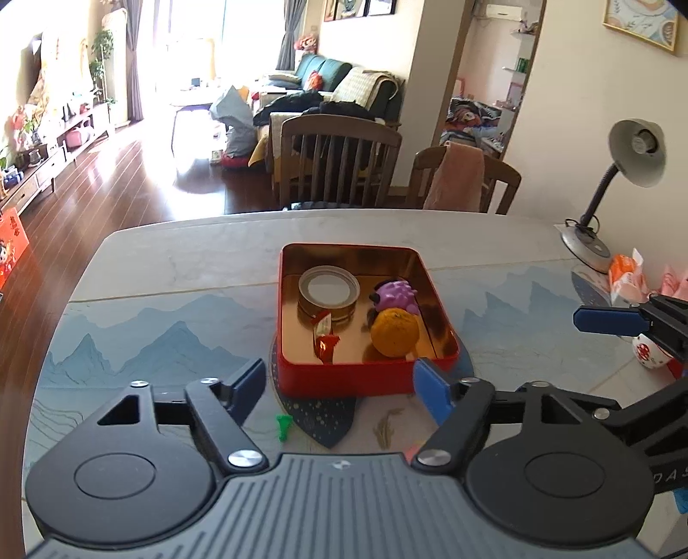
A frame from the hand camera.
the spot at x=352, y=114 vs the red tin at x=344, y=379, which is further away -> spot at x=352, y=114
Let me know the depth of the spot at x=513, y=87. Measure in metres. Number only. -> 2.396
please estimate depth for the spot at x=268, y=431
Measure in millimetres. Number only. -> 282
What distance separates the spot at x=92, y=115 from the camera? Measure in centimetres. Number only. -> 239.5
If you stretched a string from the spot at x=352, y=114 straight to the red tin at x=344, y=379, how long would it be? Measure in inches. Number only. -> 70.7
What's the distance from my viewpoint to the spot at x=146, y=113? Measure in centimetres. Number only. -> 339.0
